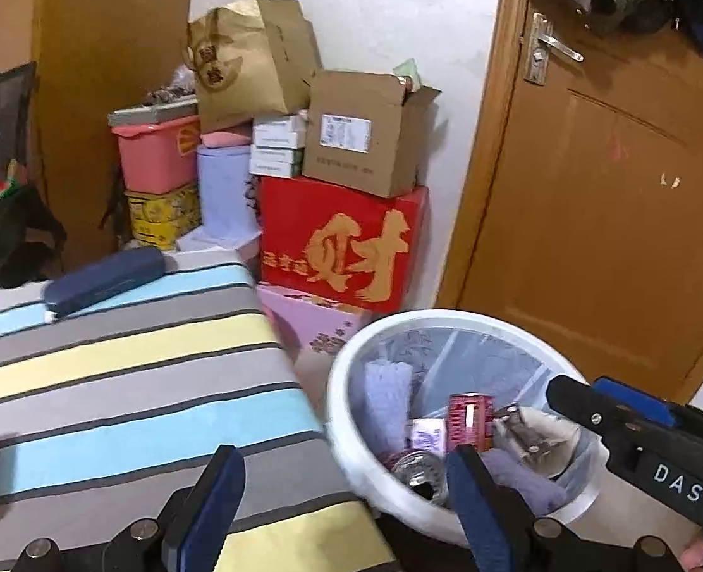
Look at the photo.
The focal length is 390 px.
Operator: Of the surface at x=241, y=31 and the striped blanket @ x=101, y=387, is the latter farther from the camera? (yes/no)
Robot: no
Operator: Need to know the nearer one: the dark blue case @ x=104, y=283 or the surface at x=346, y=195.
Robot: The nearer one is the dark blue case @ x=104, y=283.
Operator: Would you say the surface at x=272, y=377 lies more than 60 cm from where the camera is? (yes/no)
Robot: no
